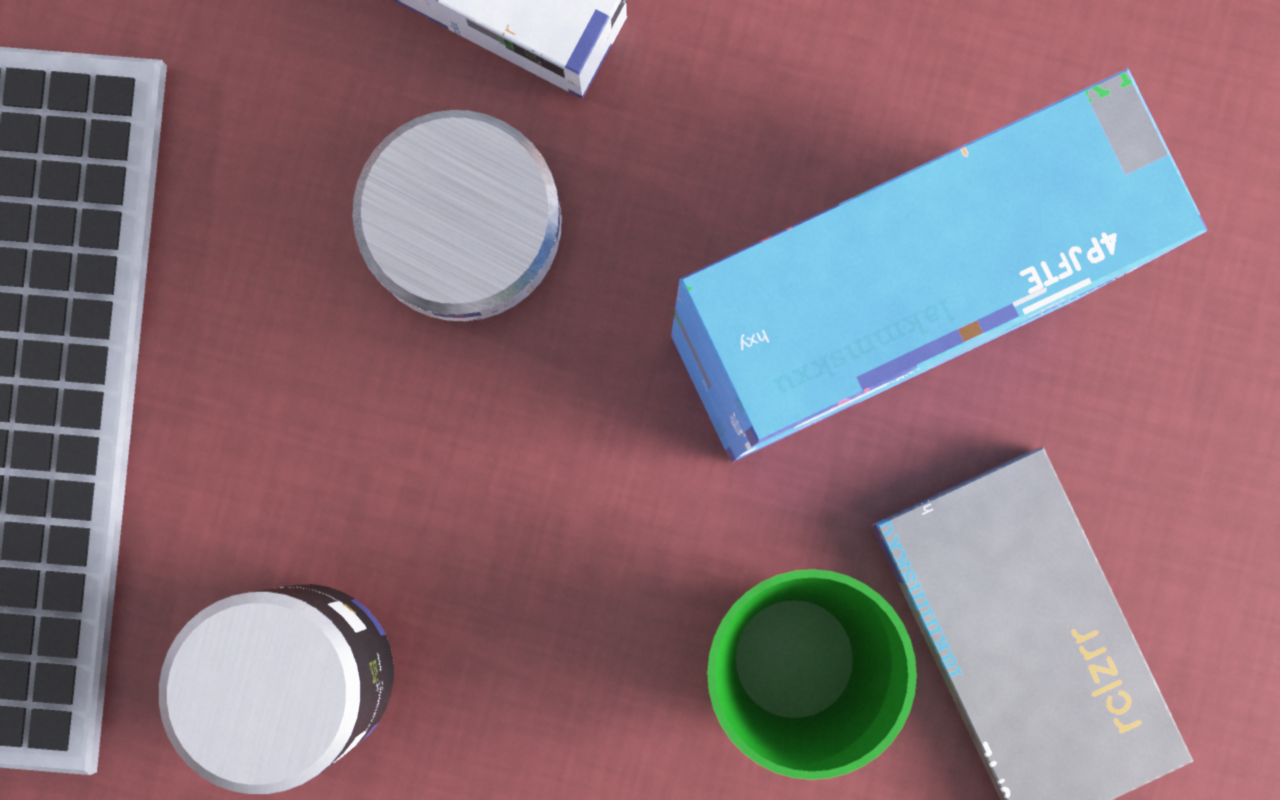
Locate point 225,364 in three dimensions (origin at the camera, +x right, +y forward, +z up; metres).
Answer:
(-0.176, 0.843, 0.015)

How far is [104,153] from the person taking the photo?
83.2 centimetres

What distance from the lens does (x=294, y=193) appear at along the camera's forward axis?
84.8cm

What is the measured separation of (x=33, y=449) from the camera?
0.824 m

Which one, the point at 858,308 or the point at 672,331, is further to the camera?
the point at 672,331

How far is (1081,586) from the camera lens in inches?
32.13

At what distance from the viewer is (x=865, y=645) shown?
0.805 m

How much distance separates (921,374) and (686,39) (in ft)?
0.576

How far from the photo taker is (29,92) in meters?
0.834

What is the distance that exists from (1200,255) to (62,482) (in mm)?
489

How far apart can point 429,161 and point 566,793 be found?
0.884ft

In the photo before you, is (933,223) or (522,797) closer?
(933,223)

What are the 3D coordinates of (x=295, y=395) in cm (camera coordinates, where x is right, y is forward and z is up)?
(-14.6, 84.2, 0.2)

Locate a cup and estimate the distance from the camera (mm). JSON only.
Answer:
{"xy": [812, 674], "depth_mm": 830}

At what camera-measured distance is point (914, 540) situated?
0.818 metres

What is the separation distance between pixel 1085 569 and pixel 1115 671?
43mm

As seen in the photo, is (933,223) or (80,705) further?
(80,705)

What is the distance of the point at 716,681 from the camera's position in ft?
2.444

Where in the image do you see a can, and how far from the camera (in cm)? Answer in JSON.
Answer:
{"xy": [457, 215], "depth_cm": 81.2}
